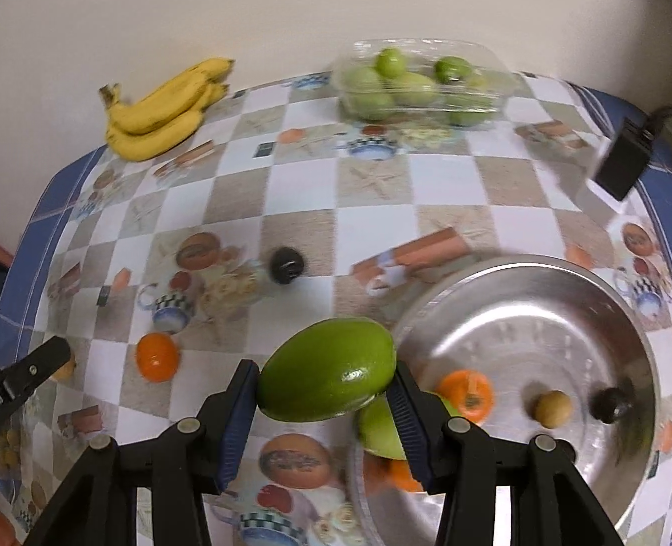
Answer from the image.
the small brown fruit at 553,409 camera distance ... 5.7in
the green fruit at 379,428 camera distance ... 5.3in
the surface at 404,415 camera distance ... 3.4in
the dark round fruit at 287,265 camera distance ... 8.6in
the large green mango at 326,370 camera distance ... 3.7in
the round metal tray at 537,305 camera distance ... 7.3in
